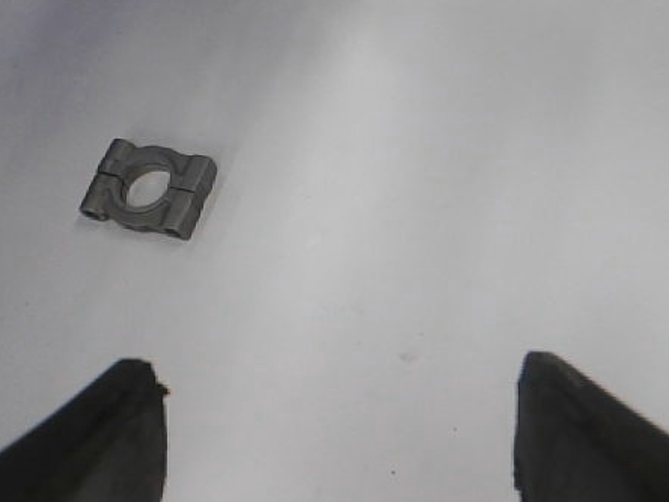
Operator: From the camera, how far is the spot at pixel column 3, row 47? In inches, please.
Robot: Roughly 15.5 inches
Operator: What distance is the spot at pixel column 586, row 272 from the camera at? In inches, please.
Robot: Roughly 11.3 inches
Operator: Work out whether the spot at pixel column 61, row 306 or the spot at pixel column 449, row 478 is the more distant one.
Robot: The spot at pixel column 61, row 306
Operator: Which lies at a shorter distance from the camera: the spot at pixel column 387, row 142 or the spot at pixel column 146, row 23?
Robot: The spot at pixel column 387, row 142
